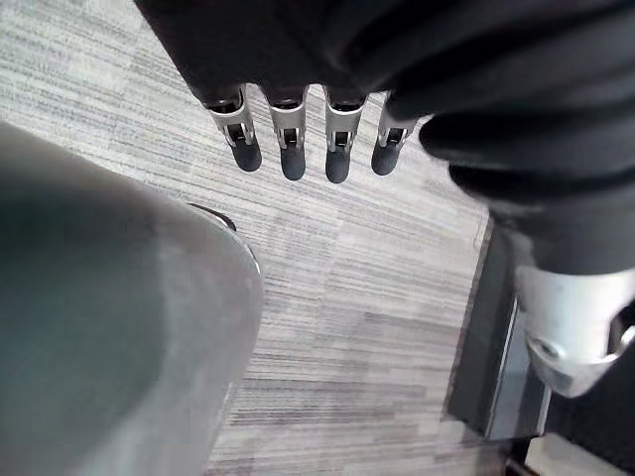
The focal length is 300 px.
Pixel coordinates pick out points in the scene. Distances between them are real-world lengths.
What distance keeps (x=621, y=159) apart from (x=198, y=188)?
56.1 centimetres

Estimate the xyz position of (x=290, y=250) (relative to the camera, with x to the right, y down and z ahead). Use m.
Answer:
(-0.073, 0.007, 0.617)

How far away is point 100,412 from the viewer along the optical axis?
0.363ft

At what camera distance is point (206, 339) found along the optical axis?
145 millimetres

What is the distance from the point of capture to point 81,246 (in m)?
0.106

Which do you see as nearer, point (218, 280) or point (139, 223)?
point (139, 223)

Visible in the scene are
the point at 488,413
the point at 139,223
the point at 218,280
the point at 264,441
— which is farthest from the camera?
the point at 488,413

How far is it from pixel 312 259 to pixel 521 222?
1.872ft

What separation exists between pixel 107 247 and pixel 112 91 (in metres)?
0.506

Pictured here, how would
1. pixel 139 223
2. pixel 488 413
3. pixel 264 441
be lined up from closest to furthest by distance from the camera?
pixel 139 223 → pixel 264 441 → pixel 488 413

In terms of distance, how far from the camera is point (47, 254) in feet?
0.324

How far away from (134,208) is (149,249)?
18 mm

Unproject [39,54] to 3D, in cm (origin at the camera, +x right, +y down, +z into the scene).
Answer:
(-42.2, -28.4, 43.7)

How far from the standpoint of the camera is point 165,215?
13.4 cm

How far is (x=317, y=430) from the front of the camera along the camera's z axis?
2.129ft

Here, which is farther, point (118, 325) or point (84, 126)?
point (84, 126)

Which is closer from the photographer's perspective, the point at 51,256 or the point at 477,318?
the point at 51,256

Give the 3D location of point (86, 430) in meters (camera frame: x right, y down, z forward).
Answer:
(-0.085, 0.065, 0.107)

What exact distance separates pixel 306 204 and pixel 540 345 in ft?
1.806

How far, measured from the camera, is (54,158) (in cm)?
11.1

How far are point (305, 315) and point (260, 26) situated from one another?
1.970ft

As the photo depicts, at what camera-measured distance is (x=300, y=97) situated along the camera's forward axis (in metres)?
0.117

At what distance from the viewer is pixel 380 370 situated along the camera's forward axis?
0.718 metres
